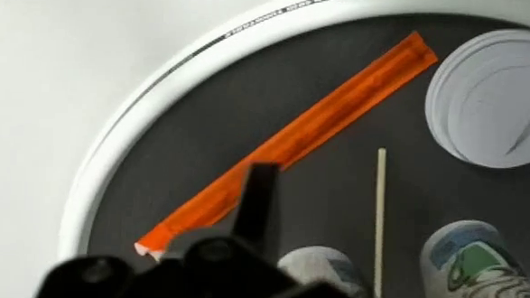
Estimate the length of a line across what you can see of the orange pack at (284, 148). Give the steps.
True span ≈ 22.3 cm
Edges: (142, 253), (426, 45)
Span in pixels = sqrt((426 - 142)^2 + (253 - 45)^2) = 352 px
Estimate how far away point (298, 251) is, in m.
0.440
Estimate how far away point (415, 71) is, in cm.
38.1
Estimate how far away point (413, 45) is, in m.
0.372
